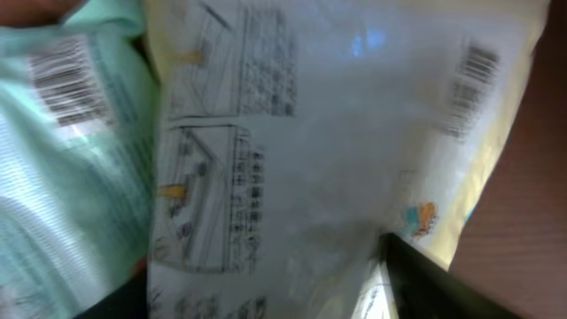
[request] Tell me: the point at (276, 92) or the point at (488, 86), which is nearer the camera? Reply in plain English.
[reply] The point at (276, 92) is nearer.
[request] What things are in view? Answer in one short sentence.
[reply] There is a crinkled white packet with dark printed drawings, a pale green packet with a label, a dark gripper tip and a dark brown surface.
[request] In this image, is the point at (275, 108) over 40 millimetres away from the camera? True or false?
[reply] true
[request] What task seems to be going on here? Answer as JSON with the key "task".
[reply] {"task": "picking up or handling a white packet"}
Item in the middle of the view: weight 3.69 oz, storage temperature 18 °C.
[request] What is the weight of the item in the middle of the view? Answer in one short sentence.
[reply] The item in the middle weighs 3.69 oz.
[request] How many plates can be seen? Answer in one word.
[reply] Zero
[request] What's the camera's distance to the green packet at (53, 133)? A rough figure will do. Reply in plain English.
[reply] That's 82 millimetres.
[request] Estimate how far from the lens the point at (123, 79) is. A rough figure will do. Reply in plain English.
[reply] About 87 millimetres.
